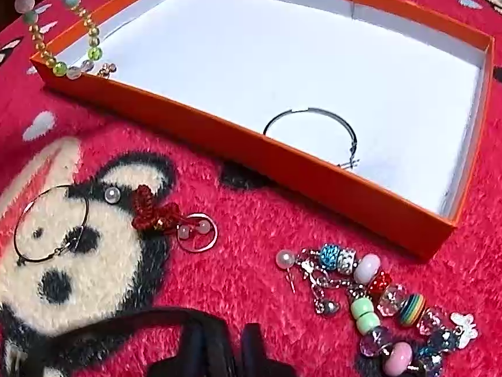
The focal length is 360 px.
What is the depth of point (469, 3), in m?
0.246
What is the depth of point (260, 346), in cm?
11.1
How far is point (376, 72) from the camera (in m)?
0.195
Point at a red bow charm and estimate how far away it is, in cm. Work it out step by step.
Position in the image: (163, 218)
Edges: (133, 208), (178, 208)
Size in pixels = 178 - 133 = 45 px
Actual size ≈ 2.1 cm
Distance = focal length · actual size / size in pixels = 360 · 2.1 / 45 = 16.8 cm
